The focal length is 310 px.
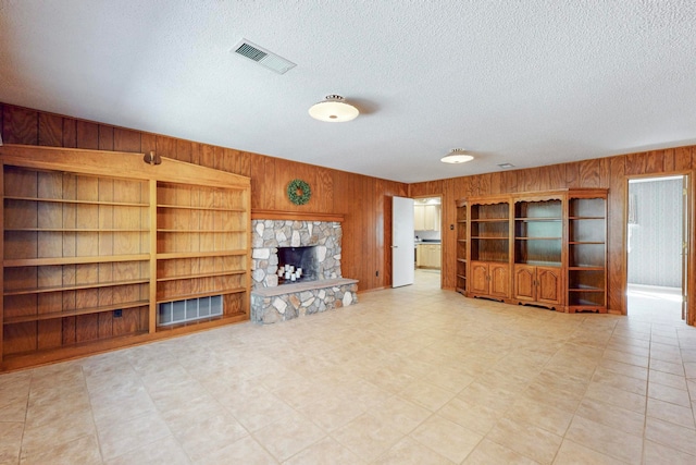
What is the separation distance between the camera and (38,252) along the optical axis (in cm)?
307

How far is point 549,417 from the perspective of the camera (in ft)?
6.92

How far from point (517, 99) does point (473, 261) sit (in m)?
3.82

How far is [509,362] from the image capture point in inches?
118

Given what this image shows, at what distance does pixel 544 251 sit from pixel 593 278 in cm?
85

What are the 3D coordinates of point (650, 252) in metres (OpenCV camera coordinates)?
(6.70, 0.43, 6.78)

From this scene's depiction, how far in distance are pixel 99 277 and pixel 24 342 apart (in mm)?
828

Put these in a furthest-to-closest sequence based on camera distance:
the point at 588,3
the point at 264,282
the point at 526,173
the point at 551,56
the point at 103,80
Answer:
the point at 526,173 > the point at 264,282 > the point at 103,80 > the point at 551,56 > the point at 588,3

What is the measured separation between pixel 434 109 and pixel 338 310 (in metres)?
3.30

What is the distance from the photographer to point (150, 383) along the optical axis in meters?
2.57

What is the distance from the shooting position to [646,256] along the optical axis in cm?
683

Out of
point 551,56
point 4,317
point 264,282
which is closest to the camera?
point 551,56

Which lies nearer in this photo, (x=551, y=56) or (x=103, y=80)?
(x=551, y=56)

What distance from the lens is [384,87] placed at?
2.56 meters

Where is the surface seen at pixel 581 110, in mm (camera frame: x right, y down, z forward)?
(2279, -1190, 2996)

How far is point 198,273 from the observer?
13.4ft

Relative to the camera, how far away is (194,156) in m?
4.13

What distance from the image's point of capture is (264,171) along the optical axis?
15.9 feet

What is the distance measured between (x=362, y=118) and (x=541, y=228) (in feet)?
14.5

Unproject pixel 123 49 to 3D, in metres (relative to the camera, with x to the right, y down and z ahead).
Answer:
(-1.51, -1.23, 2.06)

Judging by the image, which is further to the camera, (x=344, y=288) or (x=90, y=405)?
(x=344, y=288)

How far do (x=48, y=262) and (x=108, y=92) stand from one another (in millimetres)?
1745
